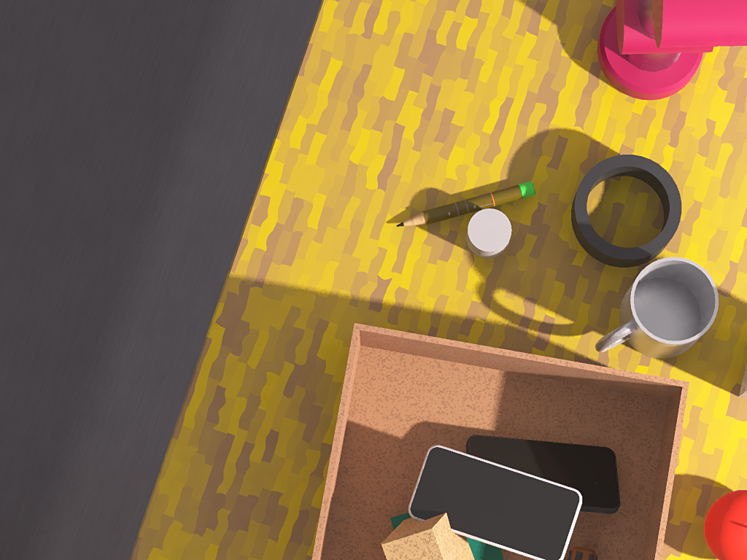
how far away is the marker @ 472,205 from the camera in this shot
A rough figure will do. Answer: Roughly 2.4 m.
Where along the depth axis is pixel 382,543, counting from the camera? A rough figure will do. Answer: Roughly 2.3 m.
Roughly how much farther back than the mug @ 665,309 is pixel 120,506? A rough figure will do. Answer: Roughly 0.7 m.
please estimate depth for the phone @ 496,504
A rough figure will do. Answer: Roughly 2.3 m.
need distance the mug @ 665,309 to the marker @ 472,205
A rough figure will do. Answer: Roughly 0.2 m.
Pixel 27,382 — depth? A rough figure will do. Answer: Roughly 3.2 m.
Let me check the distance from the phone @ 496,504 to pixel 27,382. A rough figure will do. Answer: Roughly 1.0 m.
Is pixel 599,294 more than 1 m from where the picture was taken? Reply YES or NO. Answer: YES.
